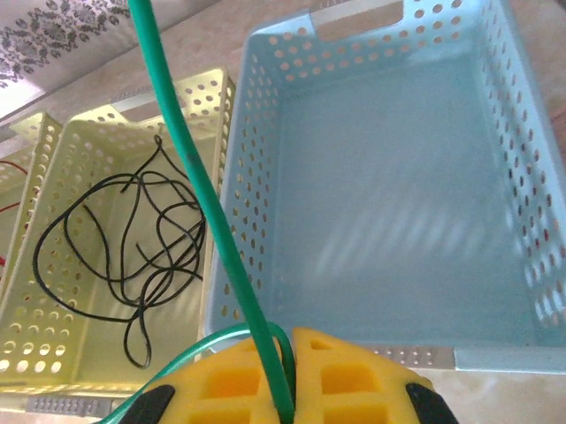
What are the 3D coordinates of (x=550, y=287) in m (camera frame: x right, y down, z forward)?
(0.154, 0.041, 0.198)

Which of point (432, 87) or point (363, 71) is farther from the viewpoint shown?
point (363, 71)

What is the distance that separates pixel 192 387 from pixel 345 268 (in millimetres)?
234

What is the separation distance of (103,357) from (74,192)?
18.0cm

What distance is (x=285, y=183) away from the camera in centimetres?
34.2

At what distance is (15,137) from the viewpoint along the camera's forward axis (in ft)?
1.474

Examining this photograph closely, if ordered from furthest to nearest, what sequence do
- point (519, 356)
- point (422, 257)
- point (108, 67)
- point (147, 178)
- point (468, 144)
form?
point (108, 67)
point (147, 178)
point (468, 144)
point (422, 257)
point (519, 356)

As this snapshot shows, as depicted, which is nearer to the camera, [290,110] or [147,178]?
[290,110]

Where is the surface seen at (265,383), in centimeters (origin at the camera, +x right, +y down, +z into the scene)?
(-0.3, 3.1, 6.4)

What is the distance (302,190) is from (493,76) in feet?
0.592

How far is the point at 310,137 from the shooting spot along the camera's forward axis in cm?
35.4

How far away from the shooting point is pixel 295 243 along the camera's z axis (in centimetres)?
31.2

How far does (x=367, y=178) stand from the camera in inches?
12.30

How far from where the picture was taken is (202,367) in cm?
7.0

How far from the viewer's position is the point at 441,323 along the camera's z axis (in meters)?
0.245

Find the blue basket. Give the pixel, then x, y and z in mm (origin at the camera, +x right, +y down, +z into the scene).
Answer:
(517, 132), at (156, -55, 229)

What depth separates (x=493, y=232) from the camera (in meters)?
0.257

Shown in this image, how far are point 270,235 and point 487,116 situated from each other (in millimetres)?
212
